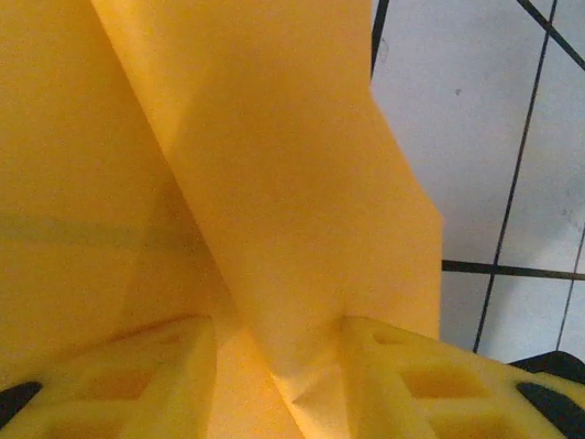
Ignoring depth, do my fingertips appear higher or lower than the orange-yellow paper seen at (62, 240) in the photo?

lower

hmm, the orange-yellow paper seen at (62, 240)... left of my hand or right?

left

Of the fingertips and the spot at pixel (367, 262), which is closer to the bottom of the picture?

the fingertips

